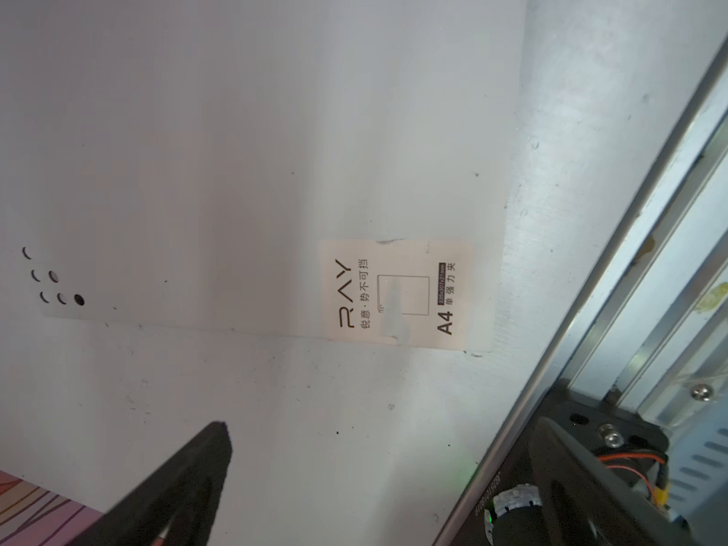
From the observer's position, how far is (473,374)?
190 millimetres

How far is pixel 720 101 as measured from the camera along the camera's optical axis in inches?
4.70

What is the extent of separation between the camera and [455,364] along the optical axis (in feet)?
0.624

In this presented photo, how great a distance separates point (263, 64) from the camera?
0.495ft

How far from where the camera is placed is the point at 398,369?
0.659 feet

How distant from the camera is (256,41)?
0.484ft

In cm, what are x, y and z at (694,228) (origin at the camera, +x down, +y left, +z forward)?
(-2.0, -15.5, 13.7)

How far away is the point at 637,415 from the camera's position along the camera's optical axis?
17.4 centimetres

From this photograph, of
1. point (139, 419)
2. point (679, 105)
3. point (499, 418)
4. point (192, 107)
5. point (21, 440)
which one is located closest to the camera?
point (679, 105)

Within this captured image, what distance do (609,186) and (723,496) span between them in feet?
0.647

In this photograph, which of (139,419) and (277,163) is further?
(139,419)

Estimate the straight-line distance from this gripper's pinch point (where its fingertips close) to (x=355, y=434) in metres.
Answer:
0.150

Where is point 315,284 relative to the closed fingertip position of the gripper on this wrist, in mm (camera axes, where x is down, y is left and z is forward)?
(-43, 32, 95)

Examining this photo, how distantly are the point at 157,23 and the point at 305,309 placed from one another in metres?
0.160

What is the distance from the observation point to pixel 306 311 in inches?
7.82

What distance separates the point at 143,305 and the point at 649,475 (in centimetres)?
34.0

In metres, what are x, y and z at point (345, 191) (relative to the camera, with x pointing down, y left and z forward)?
(-0.041, 0.010, 0.165)

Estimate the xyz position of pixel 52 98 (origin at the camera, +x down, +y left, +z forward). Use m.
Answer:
(-0.095, 0.181, 0.182)

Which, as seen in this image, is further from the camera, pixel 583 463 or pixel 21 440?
pixel 21 440

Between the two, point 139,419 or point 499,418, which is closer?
point 499,418

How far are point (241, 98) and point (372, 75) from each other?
6.9 cm

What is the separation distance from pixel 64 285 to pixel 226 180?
0.170m

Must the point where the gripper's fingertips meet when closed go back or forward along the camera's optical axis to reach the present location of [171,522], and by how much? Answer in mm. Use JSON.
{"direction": "back", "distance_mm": 21}

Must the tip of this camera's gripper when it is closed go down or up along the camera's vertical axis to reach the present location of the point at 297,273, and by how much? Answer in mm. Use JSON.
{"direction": "up", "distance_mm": 50}

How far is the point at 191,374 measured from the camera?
9.62 inches

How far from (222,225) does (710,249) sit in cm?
25.6

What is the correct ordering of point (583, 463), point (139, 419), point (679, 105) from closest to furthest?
point (583, 463), point (679, 105), point (139, 419)
